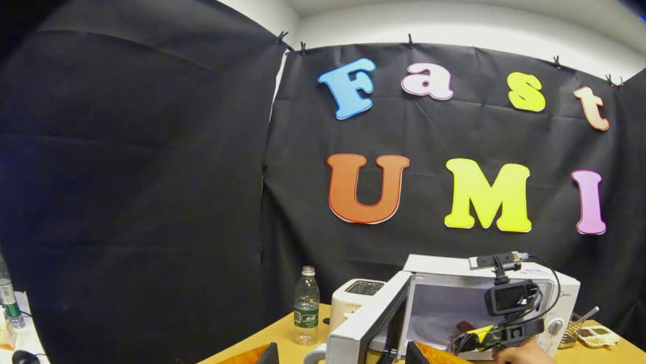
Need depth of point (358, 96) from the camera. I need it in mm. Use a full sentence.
Point (358, 96) is at a depth of 1074 millimetres.

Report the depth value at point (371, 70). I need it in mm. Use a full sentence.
In camera coordinates, point (371, 70) has a depth of 1088 millimetres.

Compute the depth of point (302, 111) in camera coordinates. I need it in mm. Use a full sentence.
Point (302, 111) has a depth from the camera of 1123 millimetres.

